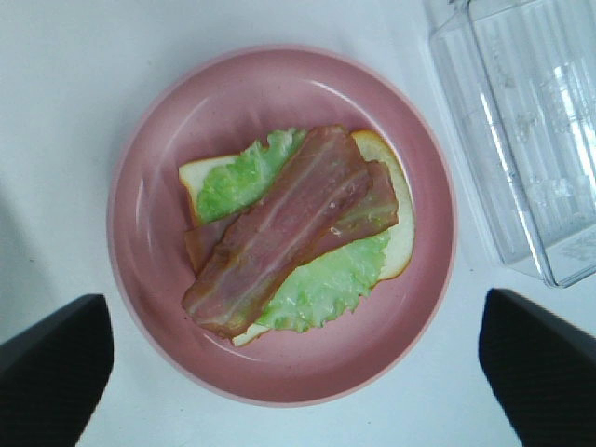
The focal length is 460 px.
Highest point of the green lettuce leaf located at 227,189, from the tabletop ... 31 millimeters
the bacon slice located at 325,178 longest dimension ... 133 millimeters
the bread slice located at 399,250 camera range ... 289 millimeters
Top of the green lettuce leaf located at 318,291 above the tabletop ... 31 millimeters
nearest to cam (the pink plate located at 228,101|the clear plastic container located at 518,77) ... The pink plate
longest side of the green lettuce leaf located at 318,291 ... 85 millimeters
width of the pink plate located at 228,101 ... 207 millimeters
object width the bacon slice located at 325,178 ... 44 millimeters
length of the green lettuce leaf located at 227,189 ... 71 millimeters
